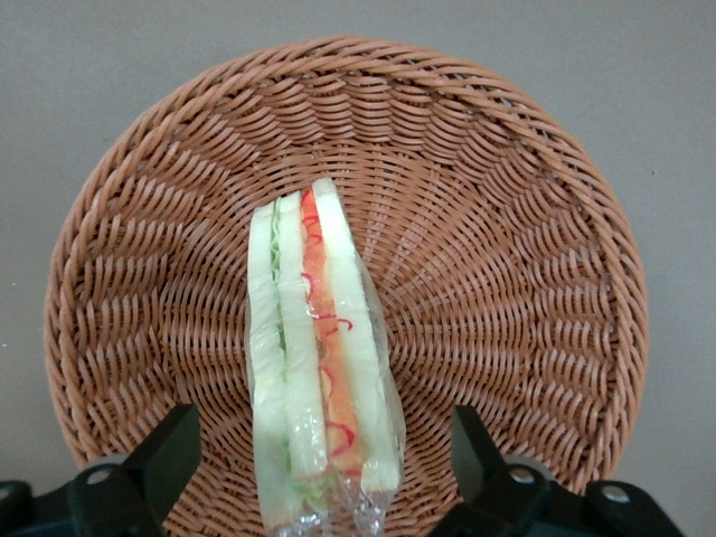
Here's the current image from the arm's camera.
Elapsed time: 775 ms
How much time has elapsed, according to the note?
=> The elapsed time is 775 ms.
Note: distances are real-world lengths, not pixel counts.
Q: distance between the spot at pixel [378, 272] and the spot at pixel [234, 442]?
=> roughly 13.4 centimeters
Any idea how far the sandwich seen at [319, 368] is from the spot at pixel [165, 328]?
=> Around 13.6 centimeters.
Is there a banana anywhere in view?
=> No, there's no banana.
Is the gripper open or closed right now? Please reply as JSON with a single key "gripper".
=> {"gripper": "open"}
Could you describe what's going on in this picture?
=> A round woven basket sits on a plain grey surface, seen from above. Inside it lies a sandwich in clear plastic wrap, with white bread and layers of green and orange-red filling. Two black gripper fingers reach in from the bottom corners of the view.
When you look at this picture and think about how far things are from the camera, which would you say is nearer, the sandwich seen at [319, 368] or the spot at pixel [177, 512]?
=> That would be the sandwich seen at [319, 368].
